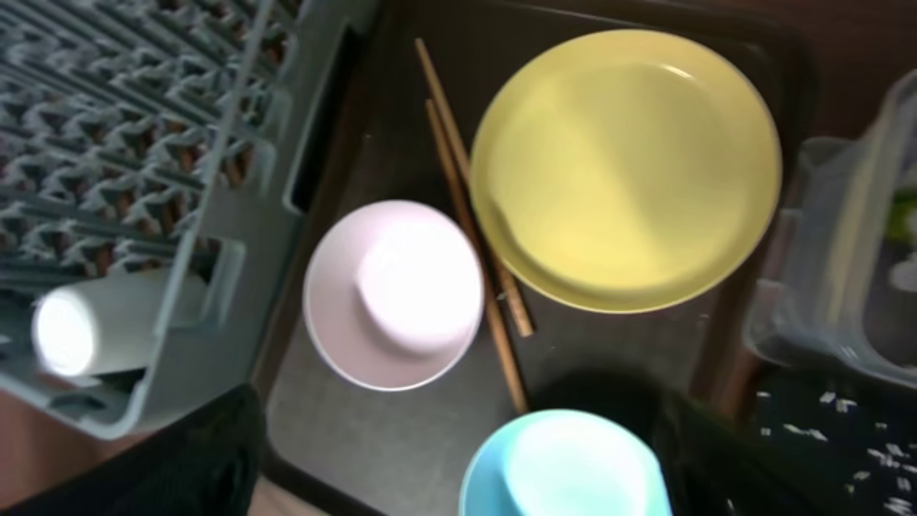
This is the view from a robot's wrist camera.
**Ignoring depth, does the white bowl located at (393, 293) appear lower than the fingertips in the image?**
No.

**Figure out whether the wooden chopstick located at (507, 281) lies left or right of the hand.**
Right, as far as I can tell.

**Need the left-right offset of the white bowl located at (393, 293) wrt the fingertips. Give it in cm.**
It comes to 4.6 cm to the left.

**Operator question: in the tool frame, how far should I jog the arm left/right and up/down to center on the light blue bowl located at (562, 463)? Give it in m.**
Aligning the claw with the light blue bowl located at (562, 463) in the gripper's frame takes 0.068 m to the right and 0.172 m down.

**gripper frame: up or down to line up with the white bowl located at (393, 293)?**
In the gripper frame, the vertical direction toward the white bowl located at (393, 293) is down.

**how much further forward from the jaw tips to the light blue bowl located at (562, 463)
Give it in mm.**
The light blue bowl located at (562, 463) is 143 mm ahead.

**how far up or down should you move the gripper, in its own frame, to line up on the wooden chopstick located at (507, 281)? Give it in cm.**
The up/down offset of the wooden chopstick located at (507, 281) from the tool axis, in the end effector's frame, is 7.6 cm down.

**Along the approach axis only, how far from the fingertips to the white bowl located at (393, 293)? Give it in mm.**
224 mm from the fingertips.

